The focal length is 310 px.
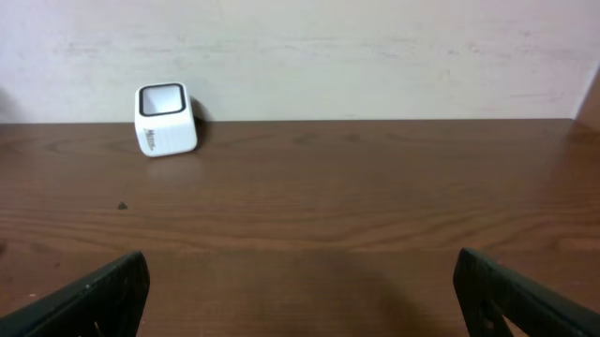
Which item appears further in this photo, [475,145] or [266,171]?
[475,145]

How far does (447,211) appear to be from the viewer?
368mm

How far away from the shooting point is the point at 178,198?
1.304 ft

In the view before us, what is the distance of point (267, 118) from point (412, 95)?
289mm

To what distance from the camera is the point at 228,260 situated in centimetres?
30.8

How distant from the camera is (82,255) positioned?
31.8 cm

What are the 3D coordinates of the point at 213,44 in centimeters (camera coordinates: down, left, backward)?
(-22.1, 15.1, -54.6)

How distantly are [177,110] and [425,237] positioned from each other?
0.405 meters

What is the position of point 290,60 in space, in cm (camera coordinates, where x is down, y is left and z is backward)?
(-19.7, 1.3, -55.9)

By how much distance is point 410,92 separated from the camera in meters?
0.586

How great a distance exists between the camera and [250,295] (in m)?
0.273

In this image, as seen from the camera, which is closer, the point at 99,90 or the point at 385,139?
the point at 385,139

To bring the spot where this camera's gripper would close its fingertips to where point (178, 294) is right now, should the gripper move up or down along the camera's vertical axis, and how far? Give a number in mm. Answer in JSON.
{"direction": "down", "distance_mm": 81}

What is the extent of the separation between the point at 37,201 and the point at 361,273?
0.422 metres

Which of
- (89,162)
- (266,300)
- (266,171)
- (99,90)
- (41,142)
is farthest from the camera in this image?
(99,90)

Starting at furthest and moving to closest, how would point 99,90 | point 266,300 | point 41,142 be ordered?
1. point 99,90
2. point 41,142
3. point 266,300

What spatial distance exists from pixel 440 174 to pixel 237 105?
15.30 inches

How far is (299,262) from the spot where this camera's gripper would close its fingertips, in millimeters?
219

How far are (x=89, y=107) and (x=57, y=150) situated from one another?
12.7cm

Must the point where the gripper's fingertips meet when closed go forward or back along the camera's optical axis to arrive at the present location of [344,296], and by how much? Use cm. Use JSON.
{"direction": "forward", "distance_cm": 17.6}

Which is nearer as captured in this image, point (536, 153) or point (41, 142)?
point (536, 153)

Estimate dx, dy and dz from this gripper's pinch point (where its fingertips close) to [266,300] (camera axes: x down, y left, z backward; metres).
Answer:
(0.084, 0.027, -0.174)

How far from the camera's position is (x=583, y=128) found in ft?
1.842

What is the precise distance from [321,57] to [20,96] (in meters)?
0.599

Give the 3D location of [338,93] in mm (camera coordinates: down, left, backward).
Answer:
(-143, -80, -588)

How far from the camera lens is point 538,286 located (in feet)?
0.222

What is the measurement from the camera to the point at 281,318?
25.3 centimetres
